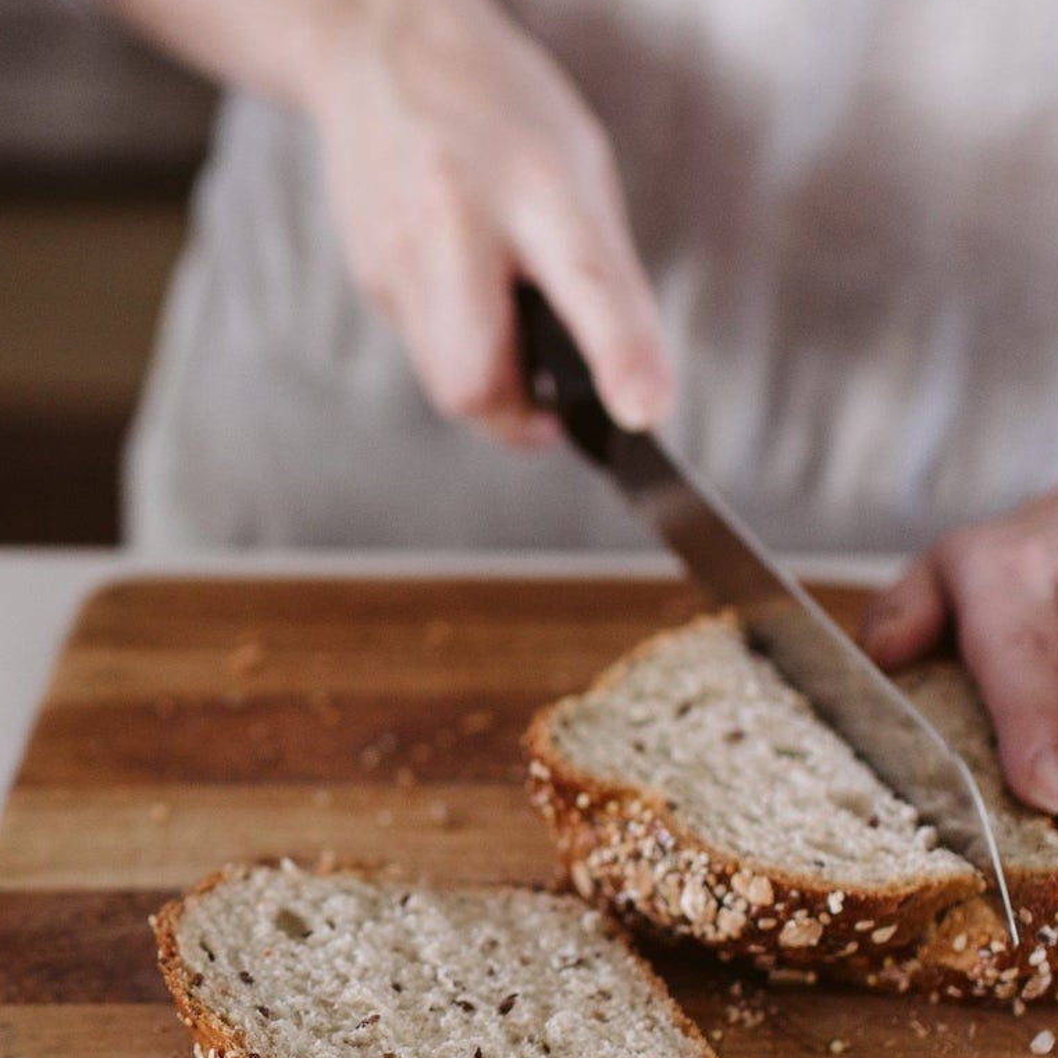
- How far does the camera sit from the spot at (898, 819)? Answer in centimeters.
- Approx. 69cm.
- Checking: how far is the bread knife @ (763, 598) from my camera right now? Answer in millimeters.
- Approx. 738mm.
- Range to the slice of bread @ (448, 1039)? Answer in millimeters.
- Approx. 642mm.
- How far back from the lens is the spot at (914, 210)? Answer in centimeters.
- Approx. 85cm.
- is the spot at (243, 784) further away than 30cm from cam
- Yep.
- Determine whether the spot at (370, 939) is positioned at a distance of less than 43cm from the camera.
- Nope.
